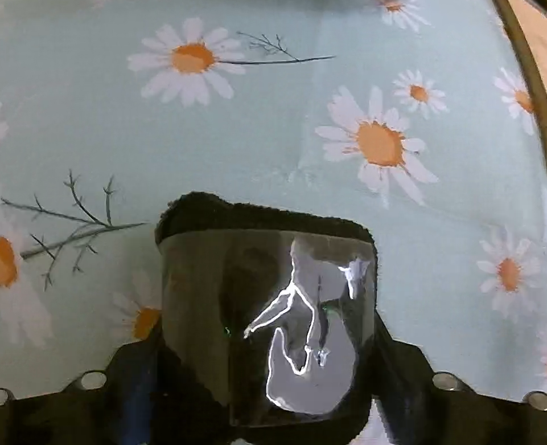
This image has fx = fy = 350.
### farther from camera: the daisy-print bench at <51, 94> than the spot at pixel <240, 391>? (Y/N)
Y

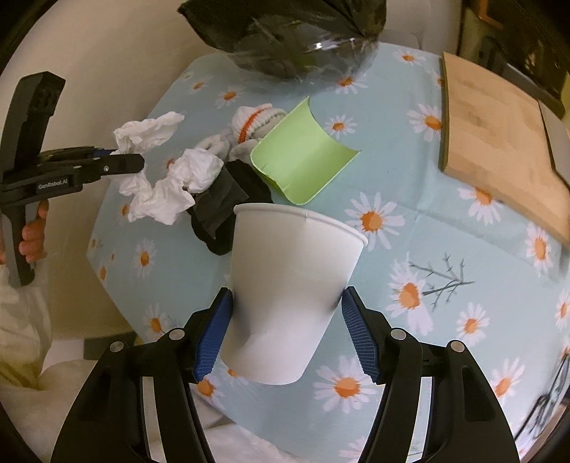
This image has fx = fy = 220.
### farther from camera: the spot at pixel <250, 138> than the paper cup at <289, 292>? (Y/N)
Y

